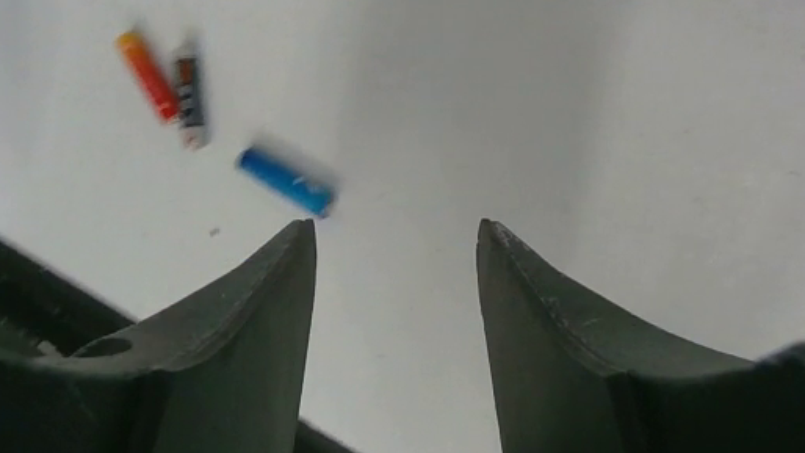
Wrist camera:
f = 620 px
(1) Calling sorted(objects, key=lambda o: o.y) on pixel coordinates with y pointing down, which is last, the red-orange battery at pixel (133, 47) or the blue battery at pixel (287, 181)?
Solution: the blue battery
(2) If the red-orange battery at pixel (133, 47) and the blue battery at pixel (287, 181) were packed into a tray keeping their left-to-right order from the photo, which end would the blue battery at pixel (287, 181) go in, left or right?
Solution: right
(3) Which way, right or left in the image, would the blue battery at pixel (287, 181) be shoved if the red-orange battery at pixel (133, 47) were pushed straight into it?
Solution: right
